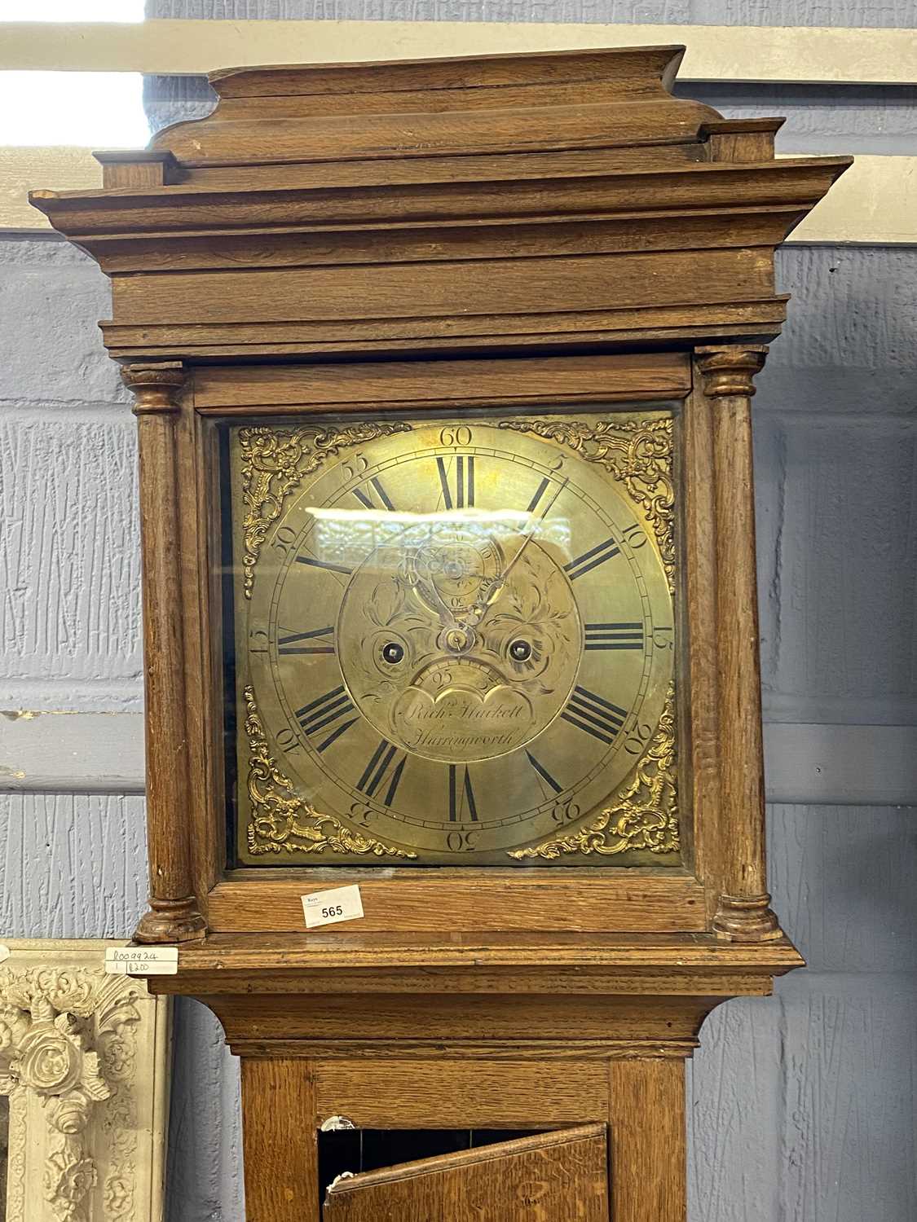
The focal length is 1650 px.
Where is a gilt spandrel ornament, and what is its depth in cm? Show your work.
Pixel: (288, 471)
Endpoints: (244, 525), (400, 420)
Span in pixels = √((400 - 244)² + (525 - 420)²) = 188 px
Actual span ≈ 12.9 cm
Depth = focal length · actual span / span in pixels = 1650 · 12.9 / 188 = 113.2 cm
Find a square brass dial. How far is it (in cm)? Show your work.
Pixel: (452, 638)
Endpoints: (288, 418), (621, 862)
Span in pixels = √((621 - 288)² + (862 - 418)²) = 555 px
Actual span ≈ 37.9 cm
Depth = focal length · actual span / span in pixels = 1650 · 37.9 / 555 = 112.7 cm
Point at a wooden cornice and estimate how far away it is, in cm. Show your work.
Pixel: (447, 212)
Endpoints: (61, 230), (844, 169)
Span in pixels = √((844 - 61)² + (230 - 169)²) = 785 px
Actual span ≈ 51.8 cm
Depth = focal length · actual span / span in pixels = 1650 · 51.8 / 785 = 108.9 cm
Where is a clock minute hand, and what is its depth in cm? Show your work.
Pixel: (505, 573)
Endpoints: (469, 626), (566, 479)
Span in pixels = √((566 - 469)² + (626 - 479)²) = 176 px
Actual span ≈ 12.0 cm
Depth = focal length · actual span / span in pixels = 1650 · 12.0 / 176 = 112.5 cm
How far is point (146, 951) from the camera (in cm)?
110.1
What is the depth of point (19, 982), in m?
1.35
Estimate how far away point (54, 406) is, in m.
1.39
